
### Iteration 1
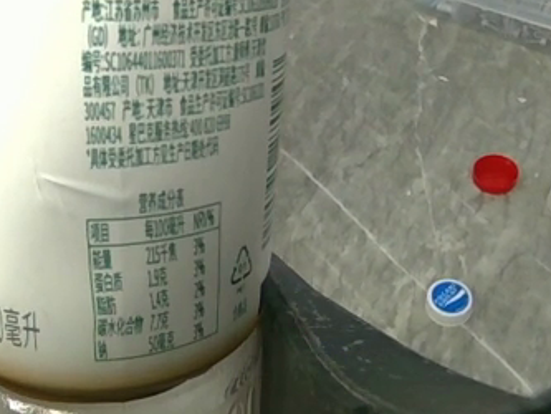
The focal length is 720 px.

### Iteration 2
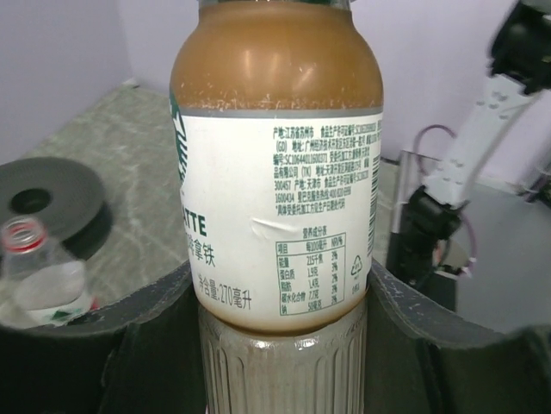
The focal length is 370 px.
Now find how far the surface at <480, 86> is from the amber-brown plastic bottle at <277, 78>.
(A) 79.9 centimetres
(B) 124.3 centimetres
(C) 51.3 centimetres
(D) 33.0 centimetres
A

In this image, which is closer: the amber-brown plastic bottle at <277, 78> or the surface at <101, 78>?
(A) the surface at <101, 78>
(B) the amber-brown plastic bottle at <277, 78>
B

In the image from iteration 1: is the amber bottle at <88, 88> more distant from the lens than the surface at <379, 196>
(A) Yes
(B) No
B

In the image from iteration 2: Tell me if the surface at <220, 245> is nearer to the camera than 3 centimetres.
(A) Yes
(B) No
B

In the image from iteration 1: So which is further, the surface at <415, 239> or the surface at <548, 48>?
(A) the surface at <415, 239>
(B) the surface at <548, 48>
B

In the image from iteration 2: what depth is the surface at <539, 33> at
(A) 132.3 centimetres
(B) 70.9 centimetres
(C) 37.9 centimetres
C

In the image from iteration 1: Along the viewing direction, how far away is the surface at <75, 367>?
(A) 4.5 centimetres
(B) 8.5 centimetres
B

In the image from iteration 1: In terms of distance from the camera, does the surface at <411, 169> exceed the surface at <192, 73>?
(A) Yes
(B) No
A

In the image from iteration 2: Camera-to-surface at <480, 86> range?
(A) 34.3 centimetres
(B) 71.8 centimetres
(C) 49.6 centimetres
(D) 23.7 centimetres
B

